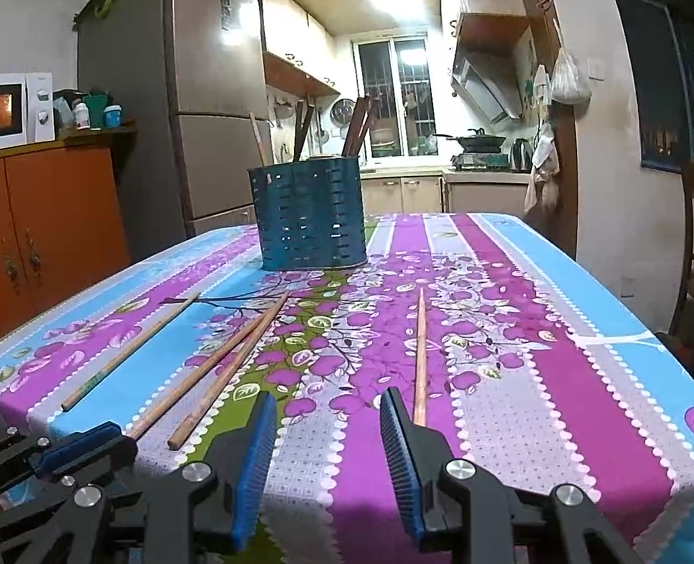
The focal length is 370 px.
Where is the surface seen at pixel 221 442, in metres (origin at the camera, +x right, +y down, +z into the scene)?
(-0.032, 0.041, 0.085)

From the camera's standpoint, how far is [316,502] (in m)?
0.139

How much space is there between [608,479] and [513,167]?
2.129 meters

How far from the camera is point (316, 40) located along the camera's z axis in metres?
2.745

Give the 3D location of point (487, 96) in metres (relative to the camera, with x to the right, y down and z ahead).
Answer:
(1.028, -1.363, 2.318)

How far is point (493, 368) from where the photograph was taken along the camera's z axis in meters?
0.225

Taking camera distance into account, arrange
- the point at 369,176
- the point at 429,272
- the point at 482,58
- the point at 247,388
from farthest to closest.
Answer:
1. the point at 369,176
2. the point at 482,58
3. the point at 429,272
4. the point at 247,388

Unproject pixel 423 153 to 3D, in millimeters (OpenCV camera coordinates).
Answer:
(798, -1338, 3621)

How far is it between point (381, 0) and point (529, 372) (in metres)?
3.300

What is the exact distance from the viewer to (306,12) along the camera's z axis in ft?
8.204

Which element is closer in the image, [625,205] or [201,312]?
[201,312]

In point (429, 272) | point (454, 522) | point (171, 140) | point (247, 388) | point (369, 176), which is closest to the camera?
point (454, 522)

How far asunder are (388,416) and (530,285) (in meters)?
0.309

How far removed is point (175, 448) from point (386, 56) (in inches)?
159.40

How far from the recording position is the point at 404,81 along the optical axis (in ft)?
11.213

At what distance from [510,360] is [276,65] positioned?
102.13 inches

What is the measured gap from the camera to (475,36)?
5.798 ft

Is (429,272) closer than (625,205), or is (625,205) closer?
(429,272)

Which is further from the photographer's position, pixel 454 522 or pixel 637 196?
pixel 637 196

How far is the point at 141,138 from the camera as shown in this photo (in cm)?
104.5

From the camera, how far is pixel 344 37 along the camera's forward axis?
129.40 inches

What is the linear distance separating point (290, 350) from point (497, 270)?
10.59 inches

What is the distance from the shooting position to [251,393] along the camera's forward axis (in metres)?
0.224
